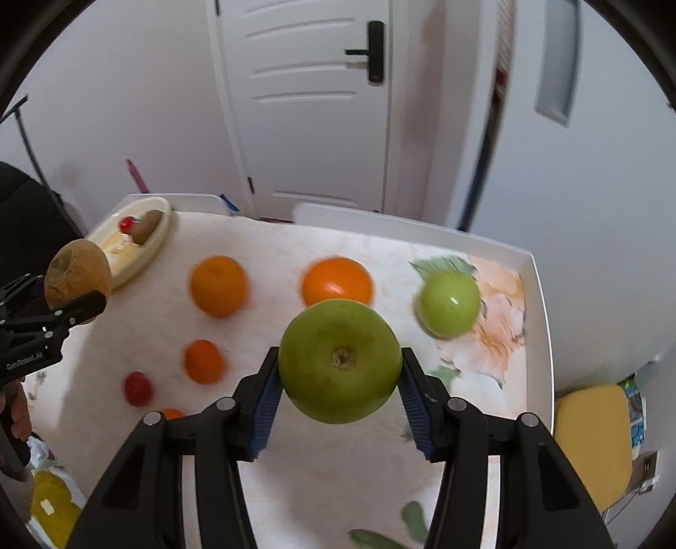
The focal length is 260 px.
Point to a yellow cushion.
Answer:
(592, 444)

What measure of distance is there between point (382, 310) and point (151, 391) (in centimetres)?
22.1

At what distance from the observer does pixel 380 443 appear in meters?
0.15

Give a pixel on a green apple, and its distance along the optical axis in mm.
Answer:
(340,361), 93 mm

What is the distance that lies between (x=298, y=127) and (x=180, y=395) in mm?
1143

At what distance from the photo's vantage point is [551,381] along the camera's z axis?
13.1 cm

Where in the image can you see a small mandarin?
(204,361)

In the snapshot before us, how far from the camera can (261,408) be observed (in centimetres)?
7.6

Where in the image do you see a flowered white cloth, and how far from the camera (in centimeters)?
[338, 465], 14.6 centimeters

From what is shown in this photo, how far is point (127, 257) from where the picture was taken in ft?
0.93

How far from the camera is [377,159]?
101.8 cm

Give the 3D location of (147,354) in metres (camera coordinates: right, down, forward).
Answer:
(-0.189, 0.066, 0.198)

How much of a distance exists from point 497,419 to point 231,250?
29.1cm

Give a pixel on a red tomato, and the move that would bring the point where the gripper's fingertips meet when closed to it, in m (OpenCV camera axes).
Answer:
[137,389], offset (-0.170, 0.049, 0.027)

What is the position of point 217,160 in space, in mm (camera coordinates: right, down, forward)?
(-598, -621, 1062)

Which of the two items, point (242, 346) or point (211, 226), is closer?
point (242, 346)

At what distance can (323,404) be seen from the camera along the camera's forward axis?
9.0 centimetres

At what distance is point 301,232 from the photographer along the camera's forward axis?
0.29m

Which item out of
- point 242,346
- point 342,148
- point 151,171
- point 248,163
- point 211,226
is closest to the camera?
point 242,346

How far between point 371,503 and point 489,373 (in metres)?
0.14

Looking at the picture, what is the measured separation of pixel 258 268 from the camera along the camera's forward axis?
10.28 inches

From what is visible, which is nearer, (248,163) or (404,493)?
(404,493)
